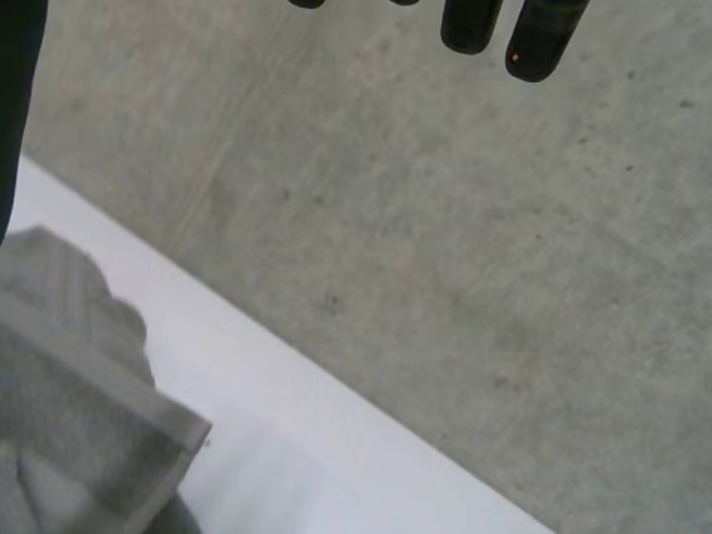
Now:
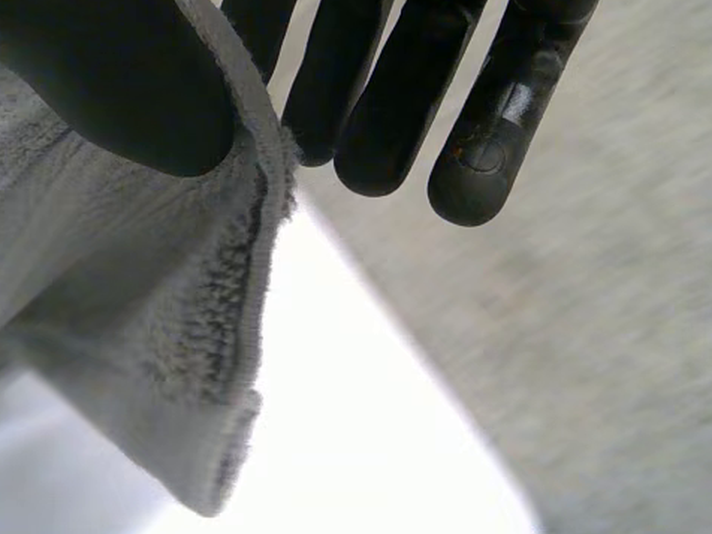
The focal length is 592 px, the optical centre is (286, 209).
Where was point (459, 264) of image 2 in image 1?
[458, 355]
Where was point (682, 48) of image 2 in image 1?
[580, 98]
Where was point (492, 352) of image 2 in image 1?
[522, 432]
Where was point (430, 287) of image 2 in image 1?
[437, 388]
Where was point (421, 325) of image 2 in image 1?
[442, 429]
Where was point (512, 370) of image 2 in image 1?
[548, 444]
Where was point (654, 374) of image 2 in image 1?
[681, 400]
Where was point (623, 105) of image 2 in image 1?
[550, 161]
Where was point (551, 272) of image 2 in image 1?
[547, 334]
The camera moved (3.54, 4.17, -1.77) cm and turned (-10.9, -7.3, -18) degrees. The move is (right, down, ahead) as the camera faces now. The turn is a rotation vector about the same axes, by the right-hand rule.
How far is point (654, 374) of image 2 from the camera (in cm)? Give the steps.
Match in image 1: (681, 400)
Lens distortion: small
With the camera's turn undone = (681, 400) rotated by (10.9, 7.3, 18) degrees = (703, 420)
Disparity in x = 703 - 654 = 49 px
Pixels from centre = 703 - 286 = 417 px
Depth = (focal length * move right - pixels from centre * move ahead) / disparity = (592 * 3.54 - 417 * (-1.77)) / 49 = (2095.68 - (-738.09)) / 49 = 2833.77 / 49 = 57.8 cm
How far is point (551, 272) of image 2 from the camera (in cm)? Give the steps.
Match in image 1: (547, 334)
Lens distortion: small
With the camera's turn undone = (547, 334) rotated by (10.9, 7.3, 18) degrees = (594, 313)
Disparity in x = 594 - 551 = 43 px
Pixels from centre = 594 - 286 = 308 px
Depth = (focal length * move right - pixels from centre * move ahead) / disparity = (592 * 3.54 - 308 * (-1.77)) / 43 = (2095.68 - (-545.16)) / 43 = 2640.84 / 43 = 61.4 cm
